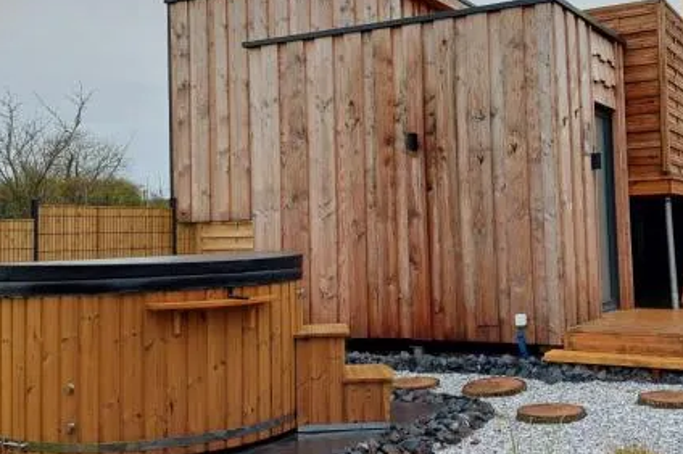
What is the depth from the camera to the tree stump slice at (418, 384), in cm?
568.2
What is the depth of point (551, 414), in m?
4.684
